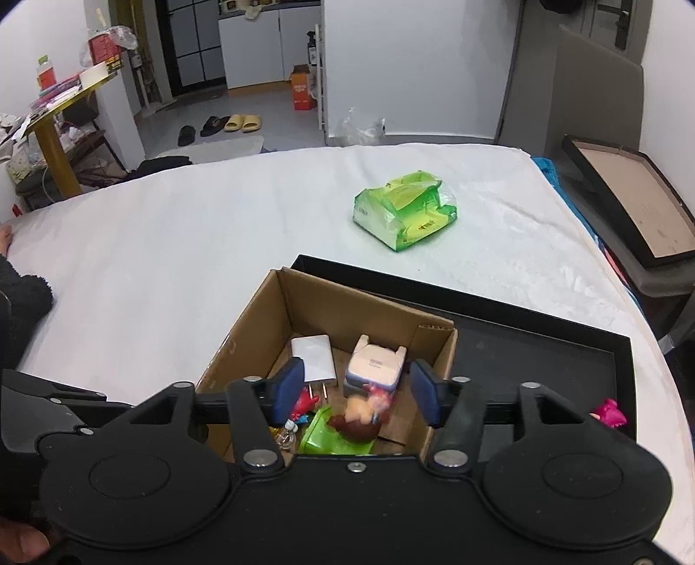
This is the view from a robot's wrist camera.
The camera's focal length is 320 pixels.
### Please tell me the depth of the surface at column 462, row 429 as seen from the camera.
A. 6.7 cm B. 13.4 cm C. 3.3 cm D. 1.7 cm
A. 6.7 cm

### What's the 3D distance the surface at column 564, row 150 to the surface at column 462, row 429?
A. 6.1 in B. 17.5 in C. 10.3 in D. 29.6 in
D. 29.6 in

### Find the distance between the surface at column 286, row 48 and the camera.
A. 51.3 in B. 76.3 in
B. 76.3 in

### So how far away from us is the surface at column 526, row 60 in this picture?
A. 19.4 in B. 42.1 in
B. 42.1 in

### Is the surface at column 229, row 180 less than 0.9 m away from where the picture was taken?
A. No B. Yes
B. Yes

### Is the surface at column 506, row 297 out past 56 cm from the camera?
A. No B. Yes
A. No

